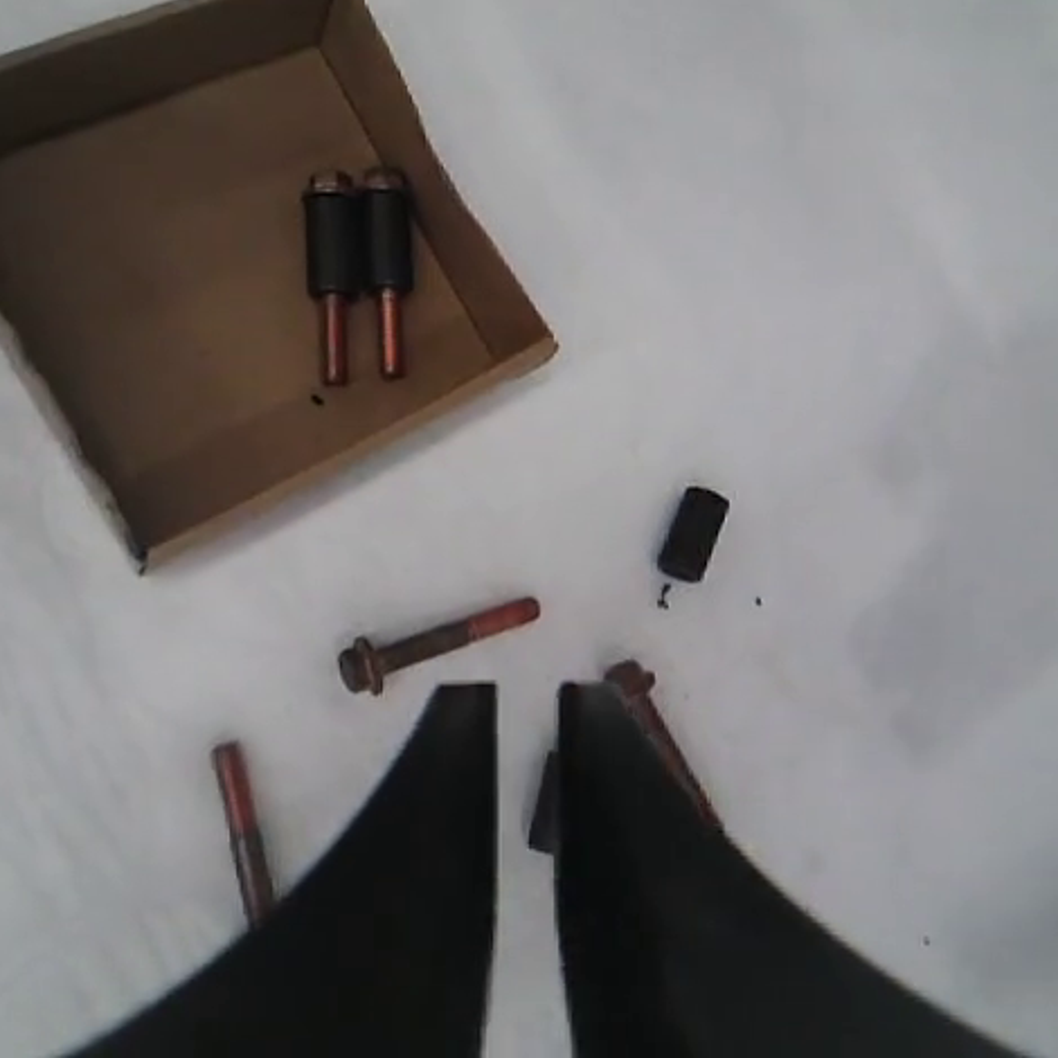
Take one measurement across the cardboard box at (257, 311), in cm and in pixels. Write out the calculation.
Real size ≈ 15.8 cm
Opposite edges: (96, 25), (346, 468)
Size in pixels = √((346 − 96)² + (468 − 25)²) = 509 px
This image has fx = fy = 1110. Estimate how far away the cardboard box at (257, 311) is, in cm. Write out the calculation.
Distance = focal length × real size / size in pixels = 1110 × 15.8 / 509 = 34.5 cm
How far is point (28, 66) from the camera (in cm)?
34.4
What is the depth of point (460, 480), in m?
0.416
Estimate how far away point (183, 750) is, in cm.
36.9
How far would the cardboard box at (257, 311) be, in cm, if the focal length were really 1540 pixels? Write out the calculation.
Distance = focal length × real size / size in pixels = 1540 × 15.8 / 509 = 47.8 cm
